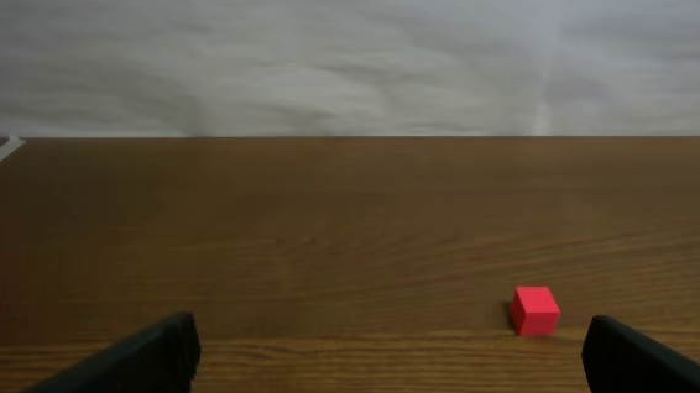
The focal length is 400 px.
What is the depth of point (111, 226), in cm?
42.9
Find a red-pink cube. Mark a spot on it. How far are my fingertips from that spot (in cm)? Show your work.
Where the fingertips would meet: pixel (386, 339), depth ≈ 9.6 cm
Red-pink cube: pixel (536, 309), depth ≈ 30.1 cm
Ahead = object depth − fingertip depth = 30.1 − 9.6 = 20.5 cm
Right of the fingertips ≈ 11.3 cm
Down from the fingertips ≈ 5.4 cm
Total distance = √(ahead² + right² + down²) = √(20.5² + 11.3² + 5.4²) = 24.0 cm
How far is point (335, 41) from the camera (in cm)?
57.1
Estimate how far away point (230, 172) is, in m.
0.54
